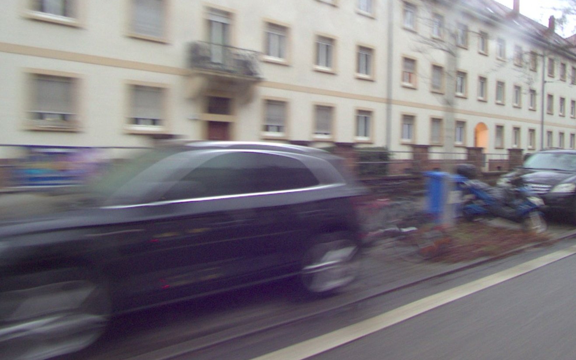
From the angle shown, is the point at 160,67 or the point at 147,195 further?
the point at 160,67

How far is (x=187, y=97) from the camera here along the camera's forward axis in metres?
15.2

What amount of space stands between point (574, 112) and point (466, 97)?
1903 centimetres

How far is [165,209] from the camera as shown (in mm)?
3714

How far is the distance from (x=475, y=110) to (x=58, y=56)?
23.9 metres

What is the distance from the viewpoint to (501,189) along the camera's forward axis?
8994 mm

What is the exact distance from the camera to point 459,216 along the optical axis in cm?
974

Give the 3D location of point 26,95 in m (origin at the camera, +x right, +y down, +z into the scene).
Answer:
(-7.33, -2.29, 12.29)

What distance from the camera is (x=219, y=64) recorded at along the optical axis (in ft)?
53.3

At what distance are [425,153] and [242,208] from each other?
1120 centimetres

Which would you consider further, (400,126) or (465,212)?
(400,126)

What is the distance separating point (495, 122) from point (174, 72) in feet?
75.9

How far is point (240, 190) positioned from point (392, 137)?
63.4 ft

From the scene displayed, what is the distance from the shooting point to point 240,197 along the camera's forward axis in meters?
4.19

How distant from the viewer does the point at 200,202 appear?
3.88 m

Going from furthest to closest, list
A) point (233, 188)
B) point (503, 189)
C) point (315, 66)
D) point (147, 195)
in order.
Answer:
1. point (315, 66)
2. point (503, 189)
3. point (233, 188)
4. point (147, 195)

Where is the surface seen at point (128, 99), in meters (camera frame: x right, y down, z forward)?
(-5.11, -2.49, 13.97)

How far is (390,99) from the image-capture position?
21919 mm

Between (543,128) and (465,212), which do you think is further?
(543,128)

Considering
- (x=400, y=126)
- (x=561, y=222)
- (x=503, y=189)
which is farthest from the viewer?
(x=400, y=126)

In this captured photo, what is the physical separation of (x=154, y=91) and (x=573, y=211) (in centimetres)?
1260

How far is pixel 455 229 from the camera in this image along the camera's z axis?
801 cm

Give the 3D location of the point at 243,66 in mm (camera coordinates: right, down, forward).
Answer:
(-1657, -4113, 16140)
